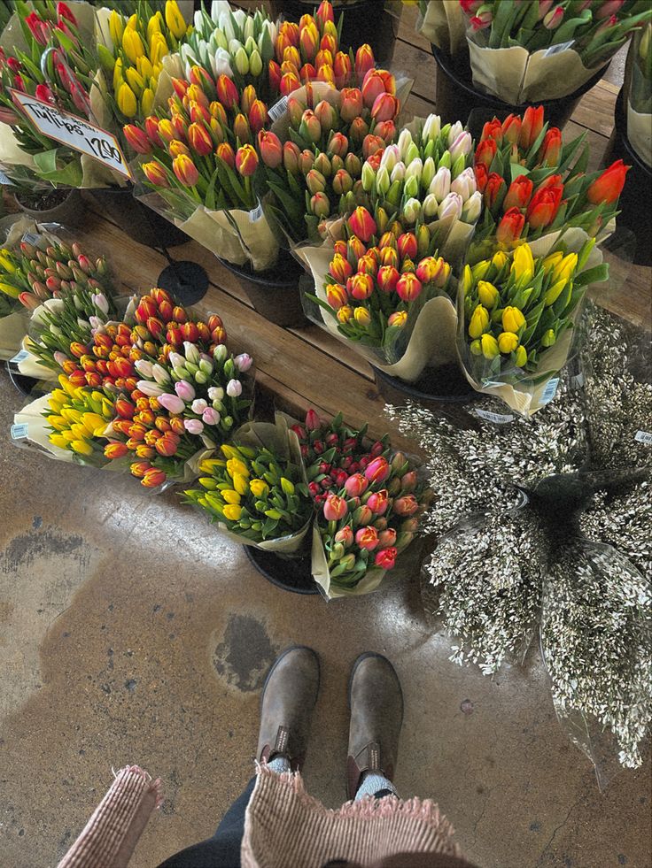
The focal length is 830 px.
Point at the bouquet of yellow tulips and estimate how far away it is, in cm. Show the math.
Location: (522, 318)
Edges: (488, 390), (561, 241)
Size in pixels = sqrt((561 - 488)**2 + (390 - 241)**2) = 166 px
Actual size ~ 25.7 cm
Depth = focal length * actual size / size in pixels = 830 * 25.7 / 166 = 128.5 cm
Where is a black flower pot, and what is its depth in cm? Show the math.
Location: (489, 105)
Edges: (436, 88), (576, 107)
Size in pixels = sqrt((576 - 436)**2 + (107 - 88)**2) = 141 px
Actual size ~ 26.1 cm
Depth = focal length * actual size / size in pixels = 830 * 26.1 / 141 = 153.6 cm
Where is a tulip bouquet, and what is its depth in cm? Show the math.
Location: (207, 165)
Edges: (181, 79), (237, 263)
Size in pixels = sqrt((237 - 181)**2 + (263 - 79)**2) = 192 px
Actual size ~ 32.9 cm
Depth = focal length * actual size / size in pixels = 830 * 32.9 / 192 = 142.2 cm
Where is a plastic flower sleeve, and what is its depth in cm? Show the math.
Location: (492, 352)
Edges: (487, 393), (581, 230)
Size in pixels = sqrt((581 - 487)**2 + (393 - 230)**2) = 188 px
Actual size ~ 29.6 cm
Depth = focal length * actual size / size in pixels = 830 * 29.6 / 188 = 130.7 cm
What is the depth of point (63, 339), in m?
1.753
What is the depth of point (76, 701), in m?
2.055
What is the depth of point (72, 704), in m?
2.055
